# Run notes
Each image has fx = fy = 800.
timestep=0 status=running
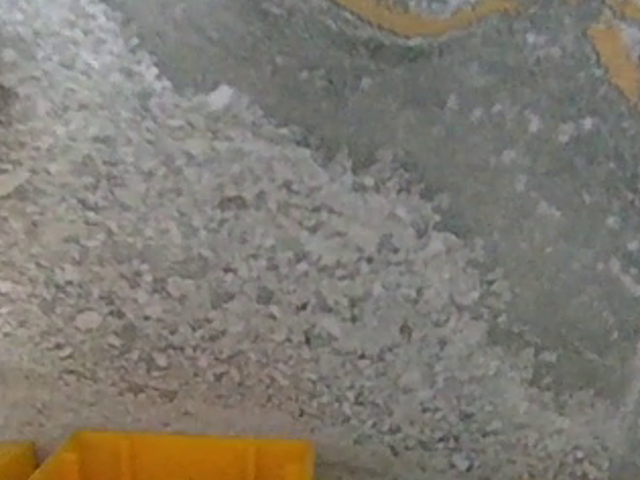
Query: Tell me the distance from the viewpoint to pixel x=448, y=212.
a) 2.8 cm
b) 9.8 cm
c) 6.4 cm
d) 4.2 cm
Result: b
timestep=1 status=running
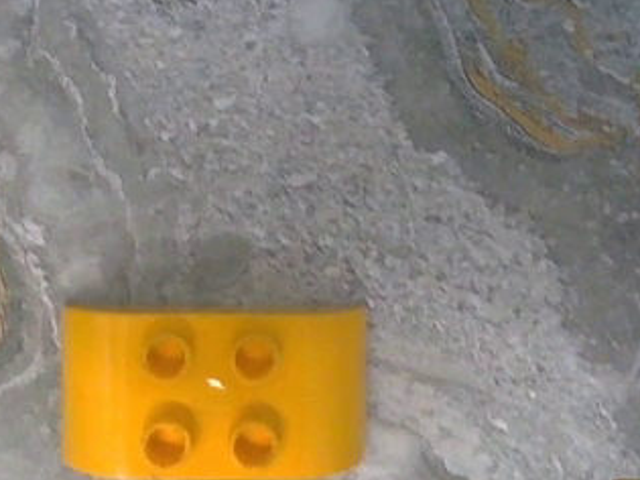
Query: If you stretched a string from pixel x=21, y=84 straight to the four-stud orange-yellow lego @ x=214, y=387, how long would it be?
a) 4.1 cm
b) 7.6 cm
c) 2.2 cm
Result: b
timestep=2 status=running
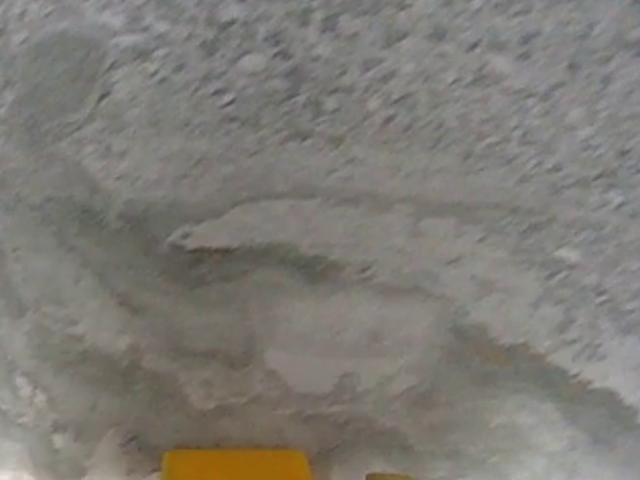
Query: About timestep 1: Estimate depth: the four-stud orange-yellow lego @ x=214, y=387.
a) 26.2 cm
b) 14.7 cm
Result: b
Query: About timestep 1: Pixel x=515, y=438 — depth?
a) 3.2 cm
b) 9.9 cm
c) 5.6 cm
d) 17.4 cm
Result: d
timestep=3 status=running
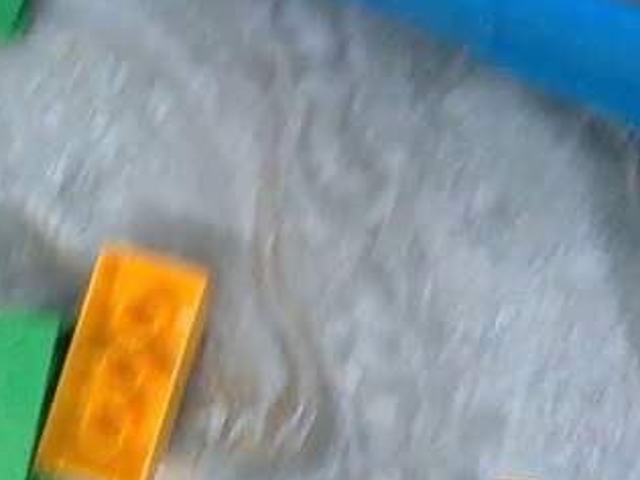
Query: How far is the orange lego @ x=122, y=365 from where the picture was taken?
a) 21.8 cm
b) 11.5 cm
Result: a
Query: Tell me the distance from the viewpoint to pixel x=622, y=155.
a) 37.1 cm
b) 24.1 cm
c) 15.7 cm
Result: b
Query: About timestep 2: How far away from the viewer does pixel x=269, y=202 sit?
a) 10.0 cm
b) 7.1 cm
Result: a
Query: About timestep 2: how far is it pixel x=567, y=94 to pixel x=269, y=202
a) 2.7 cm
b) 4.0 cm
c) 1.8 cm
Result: b
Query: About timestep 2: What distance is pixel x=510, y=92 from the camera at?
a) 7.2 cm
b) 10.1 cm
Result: b
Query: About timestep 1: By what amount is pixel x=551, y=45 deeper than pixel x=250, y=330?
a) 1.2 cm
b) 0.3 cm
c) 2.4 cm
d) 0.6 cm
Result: c
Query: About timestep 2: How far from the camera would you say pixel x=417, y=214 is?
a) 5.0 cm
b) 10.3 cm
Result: b
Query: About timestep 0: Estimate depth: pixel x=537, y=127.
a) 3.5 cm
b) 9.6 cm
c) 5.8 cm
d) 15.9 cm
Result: b
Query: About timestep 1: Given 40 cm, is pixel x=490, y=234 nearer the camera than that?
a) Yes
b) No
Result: a
